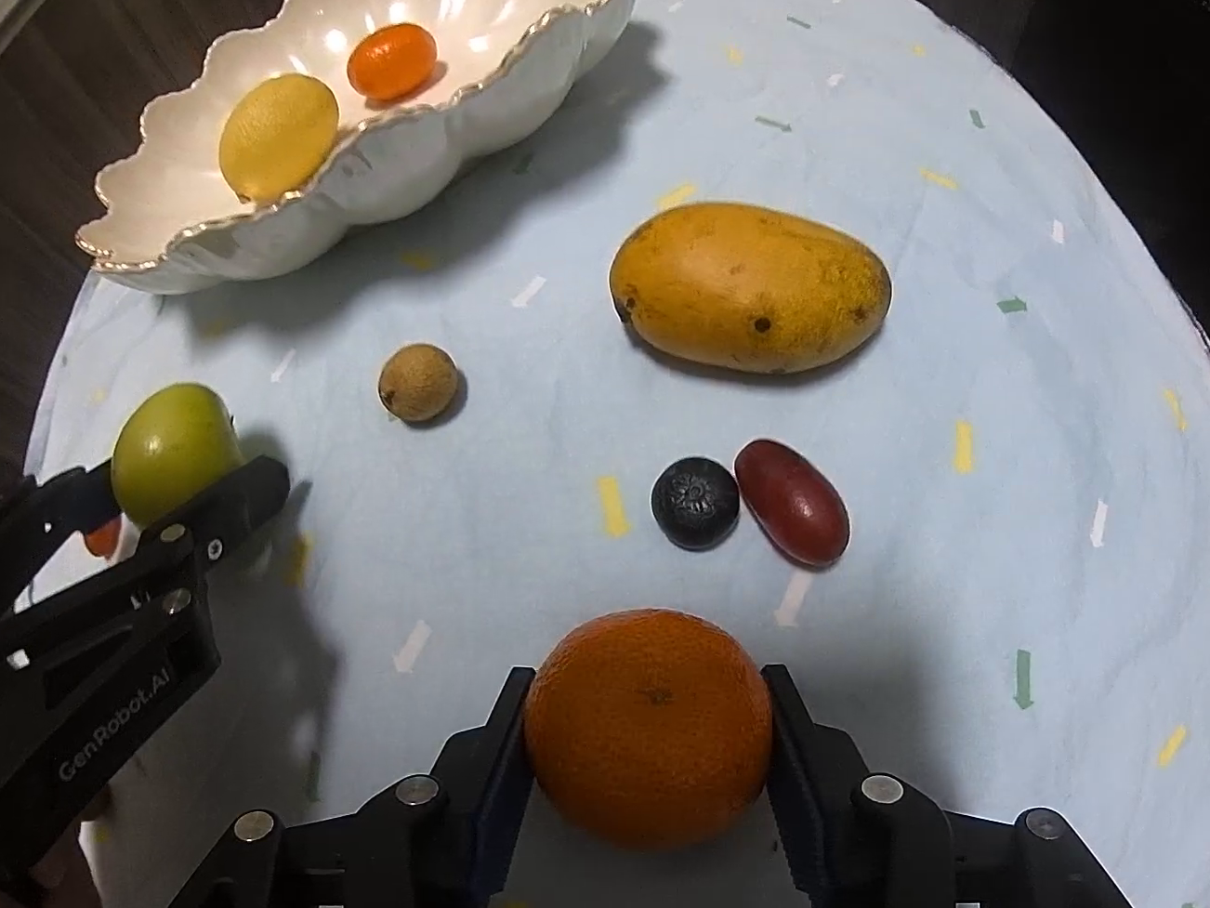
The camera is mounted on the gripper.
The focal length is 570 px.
Based on real dimensions, which is larger, the mango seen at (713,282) or the blueberry? Answer in JSON.
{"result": "mango"}
Pretend the robot grabs the small brown fruit seen at (418,378) and brings it to the blueberry. Does the gripper carry it left or right in the frame? Answer in JSON.
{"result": "right"}
Which side is the green fruit seen at (176,441) on compared to the blueberry in the image, right or left? Answer in JSON.
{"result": "left"}
Is the mango positioned on the right or on the left of the green fruit seen at (176,441), as seen in the image? Answer in JSON.
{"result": "right"}
Which vertical direction in the frame gets the mango over to the green fruit seen at (176,441)? Answer in JSON.
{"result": "down"}
